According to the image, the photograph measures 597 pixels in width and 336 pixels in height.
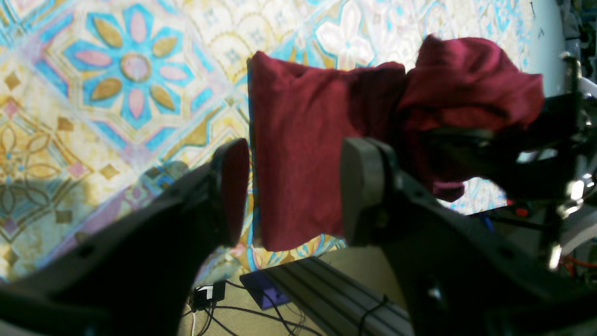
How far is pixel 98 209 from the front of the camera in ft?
0.505

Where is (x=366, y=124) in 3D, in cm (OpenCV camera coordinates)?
(6.7, -4.9, 26.9)

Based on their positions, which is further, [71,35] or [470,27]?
[470,27]

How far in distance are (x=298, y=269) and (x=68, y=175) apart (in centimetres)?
33.4

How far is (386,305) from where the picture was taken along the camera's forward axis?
1.044 feet

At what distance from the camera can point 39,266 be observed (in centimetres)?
14.0

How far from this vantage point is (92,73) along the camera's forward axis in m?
0.145

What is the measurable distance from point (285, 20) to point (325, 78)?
59 mm

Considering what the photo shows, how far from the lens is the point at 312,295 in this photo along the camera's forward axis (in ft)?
1.199

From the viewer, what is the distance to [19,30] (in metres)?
0.126

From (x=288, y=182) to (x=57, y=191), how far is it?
0.486ft

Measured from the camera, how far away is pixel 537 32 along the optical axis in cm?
66.1

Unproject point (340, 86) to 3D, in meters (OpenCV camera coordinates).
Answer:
(0.036, -0.083, 0.248)

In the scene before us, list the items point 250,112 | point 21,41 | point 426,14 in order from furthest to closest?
point 426,14 → point 250,112 → point 21,41

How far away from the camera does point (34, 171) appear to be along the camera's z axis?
135 millimetres

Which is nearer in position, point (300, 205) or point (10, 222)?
point (10, 222)

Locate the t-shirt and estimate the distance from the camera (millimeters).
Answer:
(298, 154), 226 millimeters

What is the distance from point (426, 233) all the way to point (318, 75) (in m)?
0.194
